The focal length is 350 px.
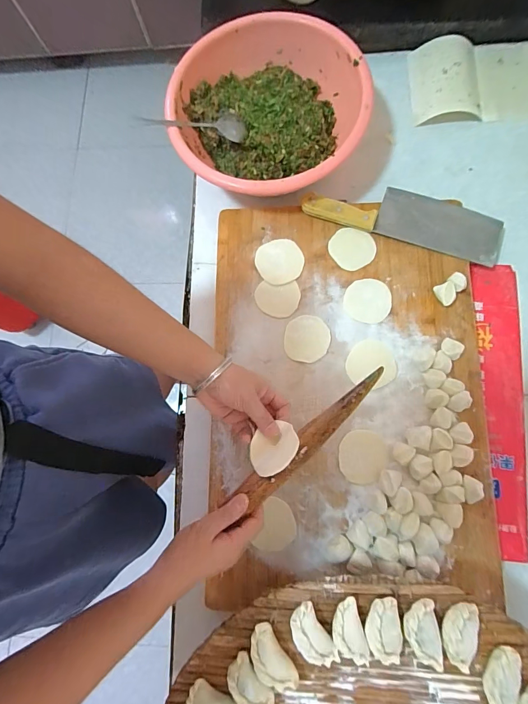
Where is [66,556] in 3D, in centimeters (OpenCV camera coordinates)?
(-22.4, 23.2, 40.0)

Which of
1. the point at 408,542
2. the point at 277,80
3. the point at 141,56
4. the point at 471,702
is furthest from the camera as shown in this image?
the point at 141,56

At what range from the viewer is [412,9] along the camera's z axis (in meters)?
0.553

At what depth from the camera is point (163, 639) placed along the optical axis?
1.115 meters

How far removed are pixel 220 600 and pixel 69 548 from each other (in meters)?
0.199

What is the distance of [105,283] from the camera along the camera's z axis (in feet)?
1.138

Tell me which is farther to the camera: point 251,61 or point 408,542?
point 251,61

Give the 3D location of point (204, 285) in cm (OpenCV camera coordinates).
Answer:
(-9.6, -10.8, 57.4)

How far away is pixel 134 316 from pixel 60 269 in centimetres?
7.8

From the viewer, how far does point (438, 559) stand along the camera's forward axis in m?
0.440

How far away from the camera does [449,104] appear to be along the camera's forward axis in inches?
22.25

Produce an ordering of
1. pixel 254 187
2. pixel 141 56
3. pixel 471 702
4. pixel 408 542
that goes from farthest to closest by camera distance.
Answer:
pixel 141 56 > pixel 254 187 > pixel 408 542 > pixel 471 702

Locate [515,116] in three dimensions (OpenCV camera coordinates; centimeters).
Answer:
(40.1, -37.5, 56.2)

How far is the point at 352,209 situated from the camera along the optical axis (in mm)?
516

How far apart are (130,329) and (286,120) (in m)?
0.406

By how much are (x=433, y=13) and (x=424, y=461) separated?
2.233ft

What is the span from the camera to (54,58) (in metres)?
1.476

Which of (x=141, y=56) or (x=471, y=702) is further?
(x=141, y=56)

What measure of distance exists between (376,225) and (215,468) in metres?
0.417

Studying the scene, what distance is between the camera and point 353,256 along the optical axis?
51.8 cm

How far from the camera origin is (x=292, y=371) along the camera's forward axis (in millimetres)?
502

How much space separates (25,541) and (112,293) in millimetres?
254

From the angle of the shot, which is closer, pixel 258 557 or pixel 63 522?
pixel 63 522
